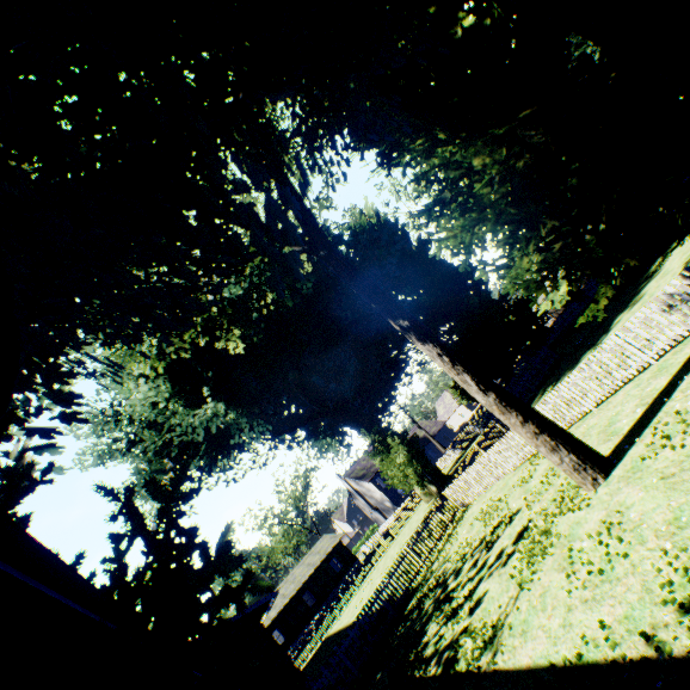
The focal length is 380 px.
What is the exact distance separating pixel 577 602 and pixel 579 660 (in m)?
1.10

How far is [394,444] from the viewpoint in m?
25.4

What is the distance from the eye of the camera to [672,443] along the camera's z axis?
699 centimetres

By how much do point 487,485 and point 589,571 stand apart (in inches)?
457

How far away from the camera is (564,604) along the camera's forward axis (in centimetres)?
648

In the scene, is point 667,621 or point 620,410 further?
point 620,410

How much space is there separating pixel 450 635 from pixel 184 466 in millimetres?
9693

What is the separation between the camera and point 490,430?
77.0 feet

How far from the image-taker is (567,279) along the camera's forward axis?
10.7 metres

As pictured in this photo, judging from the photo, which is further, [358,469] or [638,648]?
[358,469]

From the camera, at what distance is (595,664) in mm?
4990

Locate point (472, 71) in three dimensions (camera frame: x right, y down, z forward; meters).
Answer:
(4.25, -9.13, 12.47)

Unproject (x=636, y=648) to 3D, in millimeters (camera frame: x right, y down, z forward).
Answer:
(3539, 3675, 4561)

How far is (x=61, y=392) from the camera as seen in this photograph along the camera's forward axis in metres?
5.50

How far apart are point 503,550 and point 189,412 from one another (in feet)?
80.5

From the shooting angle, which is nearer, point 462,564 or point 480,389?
point 480,389

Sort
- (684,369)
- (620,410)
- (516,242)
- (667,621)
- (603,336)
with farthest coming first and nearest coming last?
(603,336) > (516,242) > (620,410) > (684,369) > (667,621)

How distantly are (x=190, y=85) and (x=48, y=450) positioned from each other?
19.7ft

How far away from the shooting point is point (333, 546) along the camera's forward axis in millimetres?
50487

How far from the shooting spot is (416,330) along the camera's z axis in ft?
33.0

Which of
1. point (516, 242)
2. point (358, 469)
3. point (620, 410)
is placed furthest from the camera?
point (358, 469)

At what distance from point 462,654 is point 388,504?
5866 centimetres

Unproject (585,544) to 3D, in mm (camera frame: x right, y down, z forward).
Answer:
(4490, 3721, 7024)
